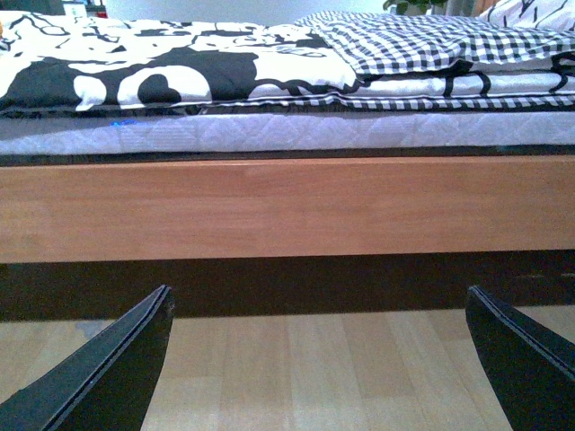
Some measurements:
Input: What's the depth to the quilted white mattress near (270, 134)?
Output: The quilted white mattress near (270, 134) sits about 514 mm away.
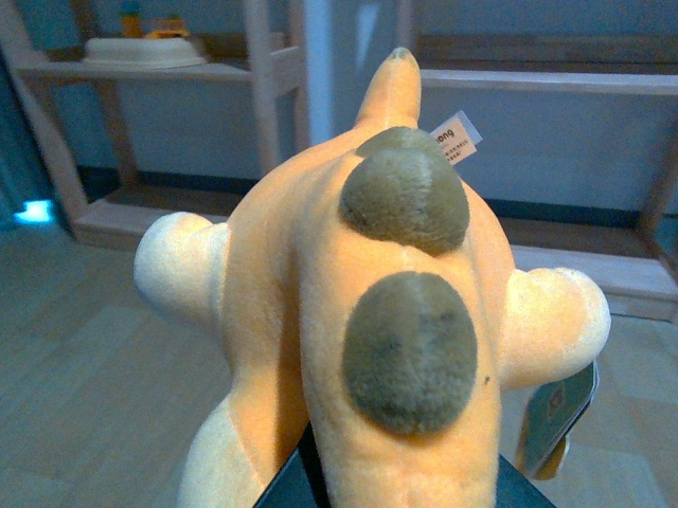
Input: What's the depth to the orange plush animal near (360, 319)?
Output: The orange plush animal near (360, 319) sits about 62 mm away.
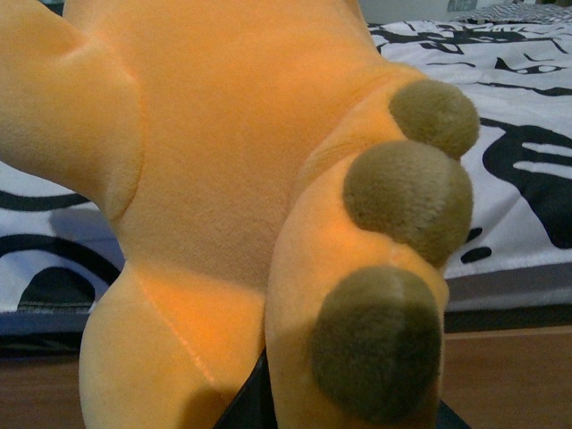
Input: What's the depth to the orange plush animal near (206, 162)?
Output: The orange plush animal near (206, 162) sits about 91 mm away.
